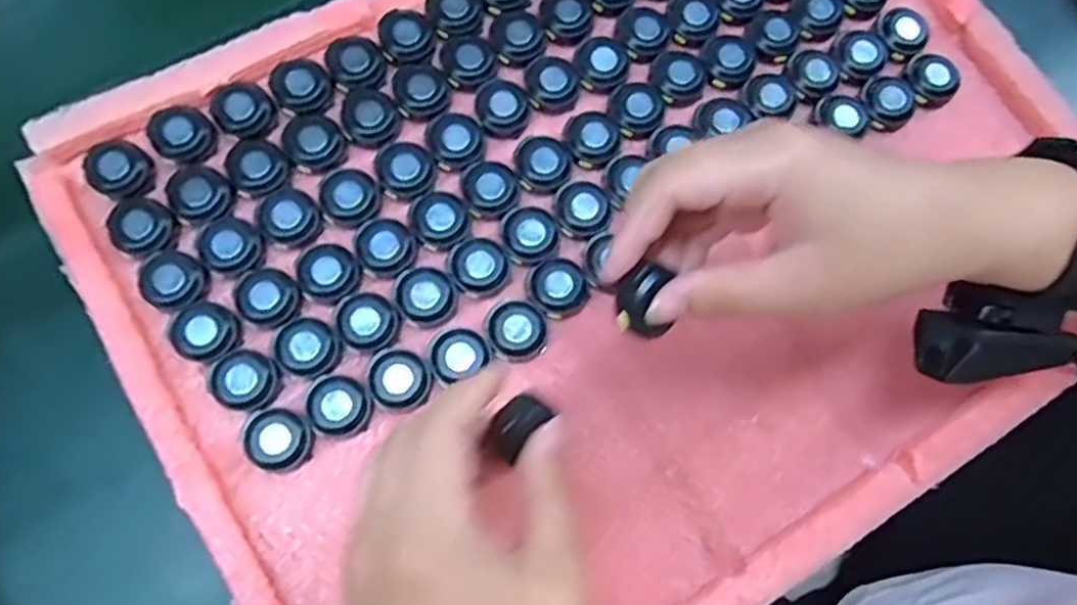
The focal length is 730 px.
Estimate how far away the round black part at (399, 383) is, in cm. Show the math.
Opposite edges: (368, 380), (431, 380)
Physical span ~ 3.0 cm
Apparent span = 431 - 368 = 63 px
Depth = focal length * physical span / apparent span = 730 * 3.0 / 63 = 34.8 cm
